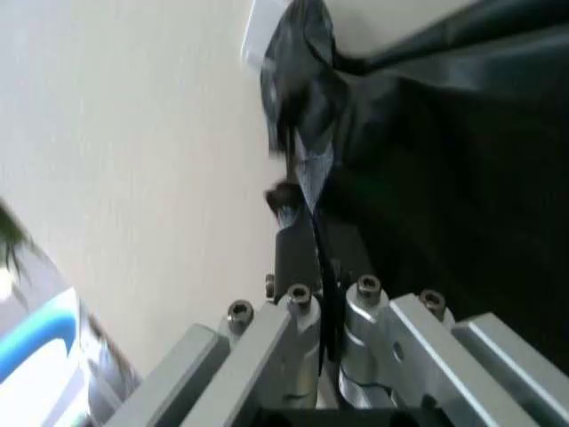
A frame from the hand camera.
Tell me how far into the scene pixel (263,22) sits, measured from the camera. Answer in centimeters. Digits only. 22.3
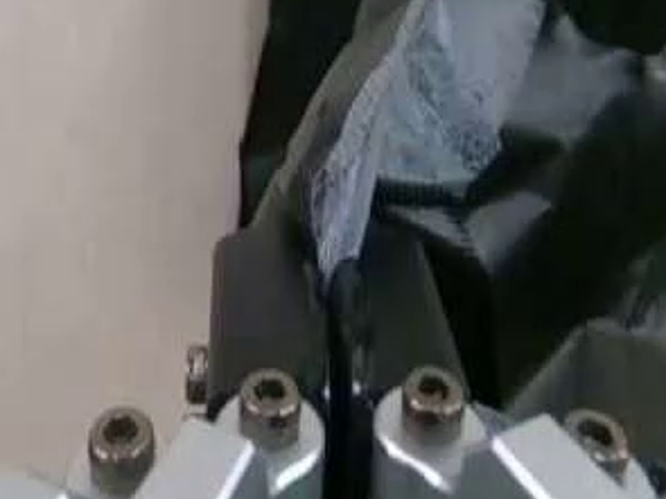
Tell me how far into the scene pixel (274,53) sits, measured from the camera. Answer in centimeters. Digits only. 38.2
